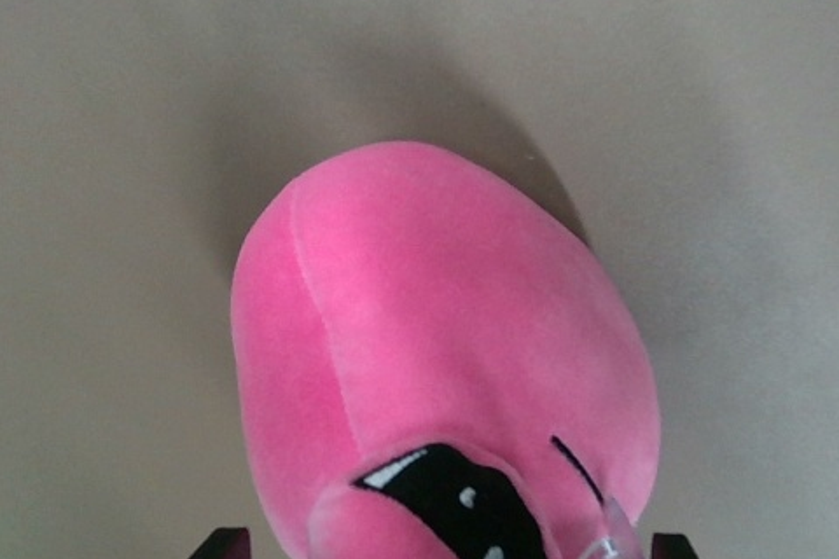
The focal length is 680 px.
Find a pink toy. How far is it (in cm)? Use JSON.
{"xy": [448, 393], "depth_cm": 16.2}
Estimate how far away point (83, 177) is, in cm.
27.5
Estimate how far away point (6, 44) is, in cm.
25.0
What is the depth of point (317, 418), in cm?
17.1
